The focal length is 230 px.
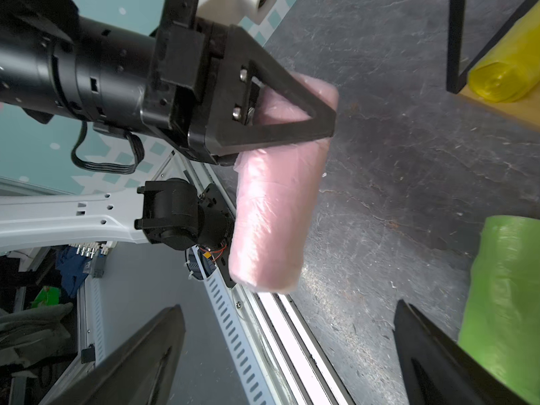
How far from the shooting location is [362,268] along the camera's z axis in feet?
0.928

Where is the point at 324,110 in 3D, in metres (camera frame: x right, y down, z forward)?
(0.036, -0.056, 0.142)

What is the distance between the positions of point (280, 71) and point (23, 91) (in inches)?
5.62

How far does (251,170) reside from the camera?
0.481 feet

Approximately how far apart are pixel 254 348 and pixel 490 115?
41.5cm

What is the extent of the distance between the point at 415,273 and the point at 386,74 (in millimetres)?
267

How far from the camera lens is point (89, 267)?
2.188ft

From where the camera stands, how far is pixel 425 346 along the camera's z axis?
0.071 metres

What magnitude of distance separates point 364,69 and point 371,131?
10.8 centimetres

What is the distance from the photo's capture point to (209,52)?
125 millimetres

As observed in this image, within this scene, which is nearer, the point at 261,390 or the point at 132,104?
the point at 132,104

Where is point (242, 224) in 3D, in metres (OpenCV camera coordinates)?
(-0.017, 0.013, 0.147)

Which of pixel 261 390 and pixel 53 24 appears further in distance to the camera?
pixel 261 390

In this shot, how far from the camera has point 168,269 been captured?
50.5 centimetres

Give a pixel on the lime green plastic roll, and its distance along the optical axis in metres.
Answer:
[513,298], 0.169 metres

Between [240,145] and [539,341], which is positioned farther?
[539,341]

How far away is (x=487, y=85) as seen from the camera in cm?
22.5

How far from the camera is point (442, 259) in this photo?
0.237m
